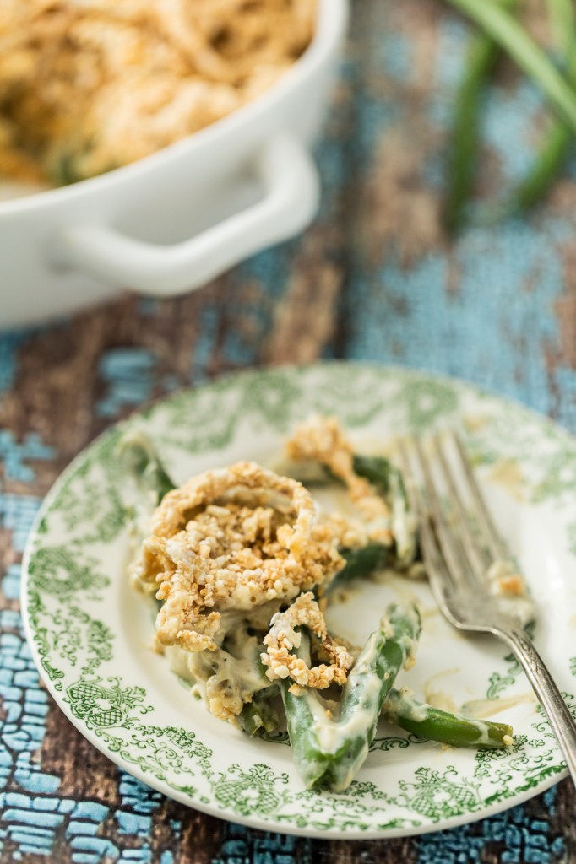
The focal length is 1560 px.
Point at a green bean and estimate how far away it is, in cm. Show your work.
Position in the image: (355, 708)
Edge pixels: (302, 779), (411, 606)
Size in the image = sqrt((411 - 302)^2 + (779 - 606)^2) = 204 px
True size ≈ 5.8 cm
Distance = focal length * true size / size in the image = 1560 * 5.8 / 204 = 44.4 cm
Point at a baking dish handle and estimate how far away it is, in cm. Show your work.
Position in the image: (210, 244)
Edge pixels: (60, 264), (317, 186)
Size in the image = sqrt((317 - 60)^2 + (264 - 186)^2) = 269 px
True size ≈ 9.8 cm
Distance = focal length * true size / size in the image = 1560 * 9.8 / 269 = 56.8 cm
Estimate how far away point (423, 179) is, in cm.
76.0
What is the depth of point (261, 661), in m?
0.46
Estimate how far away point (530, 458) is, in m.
0.56
